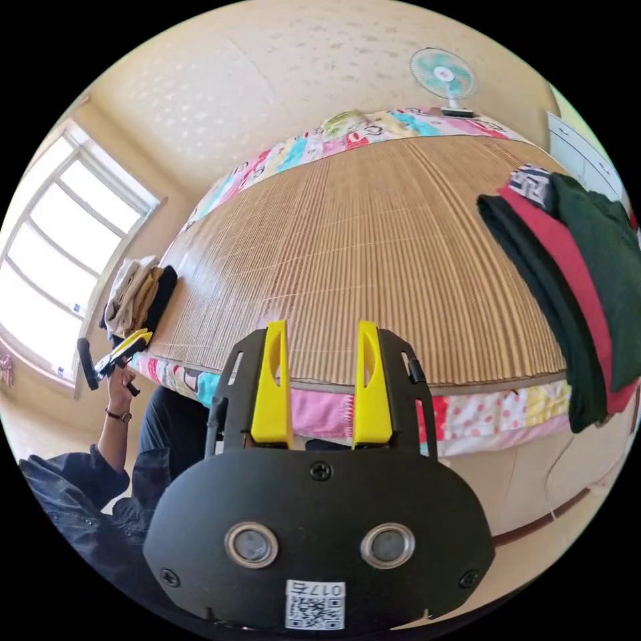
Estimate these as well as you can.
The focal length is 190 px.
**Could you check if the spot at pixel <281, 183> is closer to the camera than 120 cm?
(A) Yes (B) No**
(A) Yes

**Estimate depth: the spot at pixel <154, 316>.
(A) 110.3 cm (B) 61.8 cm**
(B) 61.8 cm

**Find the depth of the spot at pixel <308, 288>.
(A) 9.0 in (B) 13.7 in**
(B) 13.7 in

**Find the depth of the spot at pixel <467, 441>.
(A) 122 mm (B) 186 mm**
(B) 186 mm

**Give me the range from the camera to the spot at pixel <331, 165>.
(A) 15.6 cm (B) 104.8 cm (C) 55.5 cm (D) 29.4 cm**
(C) 55.5 cm

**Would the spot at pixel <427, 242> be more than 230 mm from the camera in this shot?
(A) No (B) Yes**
(B) Yes

